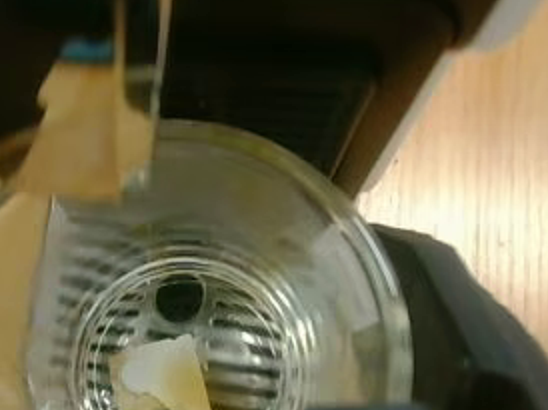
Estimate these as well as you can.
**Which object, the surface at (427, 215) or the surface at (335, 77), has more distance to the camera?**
surface at (427, 215)

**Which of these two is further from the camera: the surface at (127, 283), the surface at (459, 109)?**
surface at (459, 109)

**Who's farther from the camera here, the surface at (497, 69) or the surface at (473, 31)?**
surface at (497, 69)

